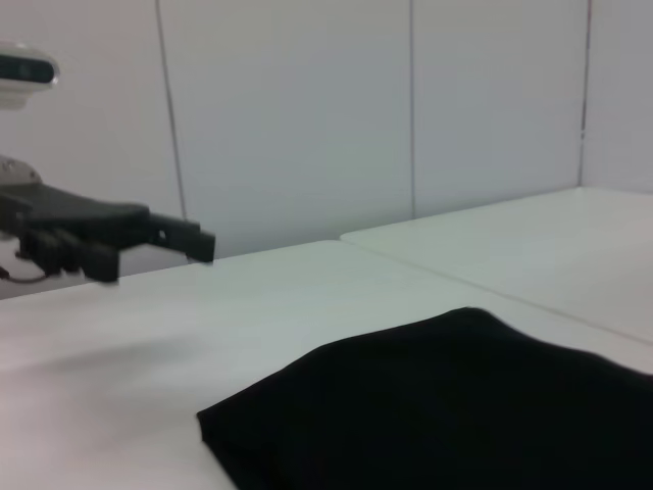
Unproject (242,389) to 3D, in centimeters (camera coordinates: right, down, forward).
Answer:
(-7.0, 11.1, 48.0)

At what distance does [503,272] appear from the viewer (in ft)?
2.43

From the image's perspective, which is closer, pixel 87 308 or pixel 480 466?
pixel 480 466

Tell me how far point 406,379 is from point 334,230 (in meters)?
0.55

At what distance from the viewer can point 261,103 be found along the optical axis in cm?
90.1

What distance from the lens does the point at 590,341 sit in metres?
0.53

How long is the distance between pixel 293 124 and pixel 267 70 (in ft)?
0.28

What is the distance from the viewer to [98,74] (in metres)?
0.79

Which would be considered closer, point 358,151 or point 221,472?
point 221,472

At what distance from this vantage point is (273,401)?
1.465ft

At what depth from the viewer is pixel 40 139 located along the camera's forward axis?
78.1 centimetres

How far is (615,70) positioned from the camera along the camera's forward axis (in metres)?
1.12

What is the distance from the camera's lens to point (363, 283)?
728mm

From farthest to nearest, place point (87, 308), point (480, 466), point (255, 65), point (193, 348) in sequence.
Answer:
point (255, 65) > point (87, 308) > point (193, 348) > point (480, 466)

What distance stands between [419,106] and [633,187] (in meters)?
0.45

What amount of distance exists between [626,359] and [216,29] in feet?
2.14

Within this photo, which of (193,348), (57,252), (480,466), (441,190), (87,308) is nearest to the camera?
(480,466)

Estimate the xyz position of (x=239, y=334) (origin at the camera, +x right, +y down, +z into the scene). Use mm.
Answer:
(-90, 84, 594)

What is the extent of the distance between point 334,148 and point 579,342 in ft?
1.78

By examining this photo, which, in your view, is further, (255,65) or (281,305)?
(255,65)

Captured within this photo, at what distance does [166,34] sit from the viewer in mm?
819

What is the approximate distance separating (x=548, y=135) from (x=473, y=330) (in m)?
0.73

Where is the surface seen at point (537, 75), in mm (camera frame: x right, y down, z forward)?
(368, -309, 1123)
